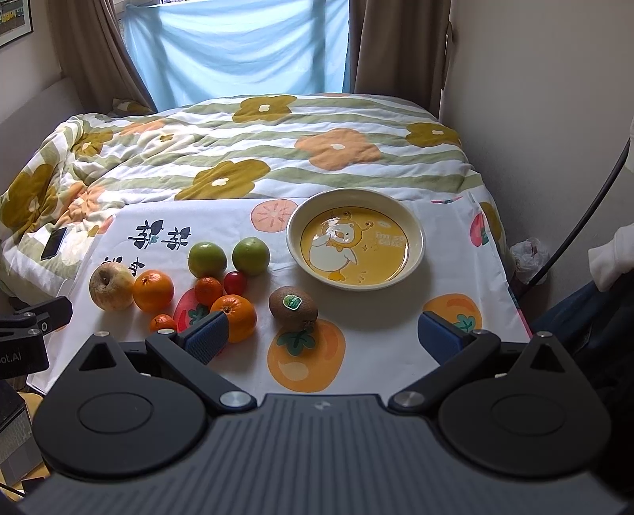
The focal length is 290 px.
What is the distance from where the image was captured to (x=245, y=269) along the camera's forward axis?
0.39 m

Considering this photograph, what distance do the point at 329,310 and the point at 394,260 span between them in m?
0.12

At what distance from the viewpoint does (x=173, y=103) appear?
1472 millimetres

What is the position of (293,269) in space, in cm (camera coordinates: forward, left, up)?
(41.7, 3.7, -3.5)

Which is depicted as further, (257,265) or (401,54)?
(401,54)

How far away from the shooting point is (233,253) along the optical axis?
1.290 feet

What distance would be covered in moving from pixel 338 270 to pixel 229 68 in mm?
1490

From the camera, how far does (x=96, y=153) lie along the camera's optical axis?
3.148ft

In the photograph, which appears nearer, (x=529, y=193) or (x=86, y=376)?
(x=86, y=376)

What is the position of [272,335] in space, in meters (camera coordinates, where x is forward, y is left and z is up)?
(0.350, 0.057, -0.111)

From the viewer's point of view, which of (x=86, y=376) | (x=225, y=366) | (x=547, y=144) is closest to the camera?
(x=86, y=376)

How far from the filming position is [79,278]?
1.243ft

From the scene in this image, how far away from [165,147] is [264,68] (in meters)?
0.76

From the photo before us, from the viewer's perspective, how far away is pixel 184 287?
392 millimetres

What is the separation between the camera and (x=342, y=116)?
43.39 inches

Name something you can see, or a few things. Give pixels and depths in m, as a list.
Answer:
- white fruit-print cloth (388, 341): 0.345 m
- green sticker (293, 308): 0.335 m

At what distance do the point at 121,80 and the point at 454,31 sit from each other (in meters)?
1.81

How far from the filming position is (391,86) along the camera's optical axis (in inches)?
52.73
